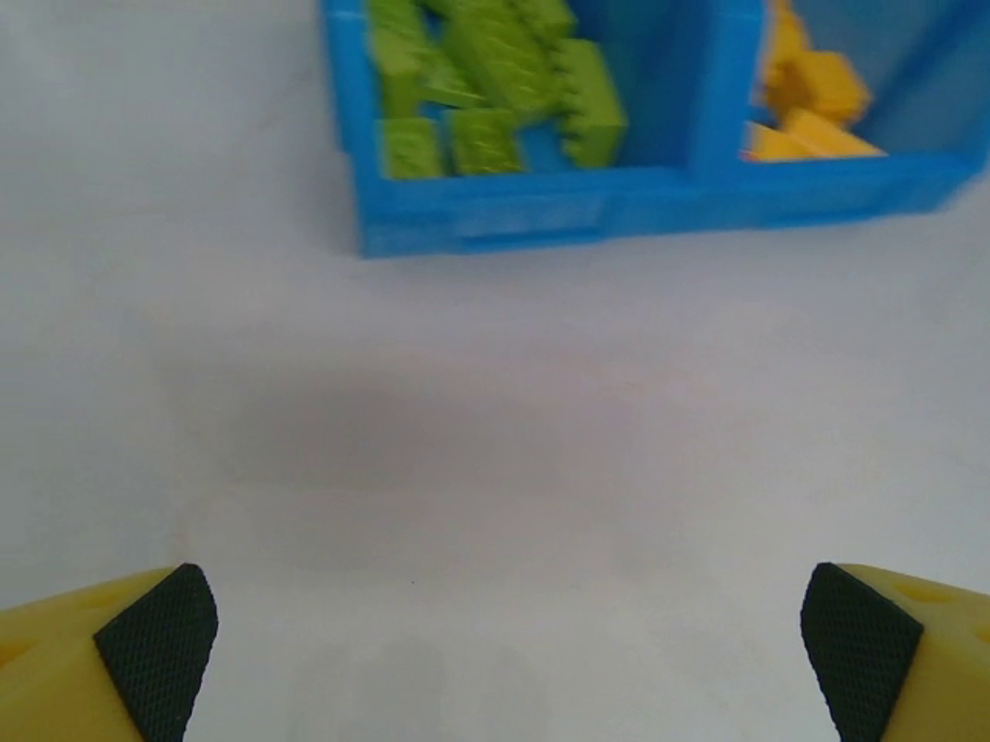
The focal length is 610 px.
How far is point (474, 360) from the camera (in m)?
0.272
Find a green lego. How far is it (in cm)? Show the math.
Position in the image: (593, 116)
Endpoints: (562, 105), (617, 99)
Span in the image = √((617 - 562)² + (105 - 99)²) = 55 px
True span ≈ 2.8 cm
Depth = focal length × true span / span in the image = 610 × 2.8 / 55 = 31.1 cm
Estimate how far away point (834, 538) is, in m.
0.257
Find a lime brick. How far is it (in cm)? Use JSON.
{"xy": [410, 139], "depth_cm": 29.9}
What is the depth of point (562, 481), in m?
0.253
